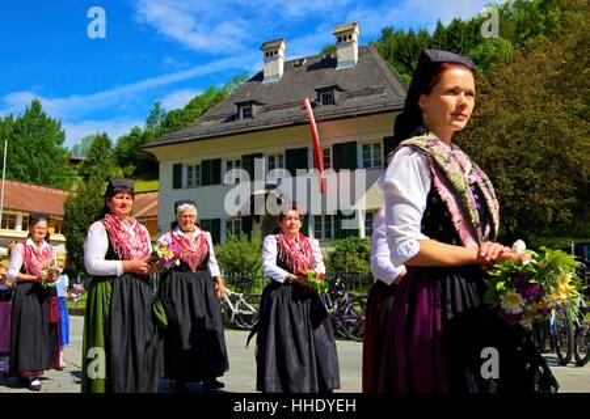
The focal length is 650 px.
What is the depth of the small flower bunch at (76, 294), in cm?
942.2
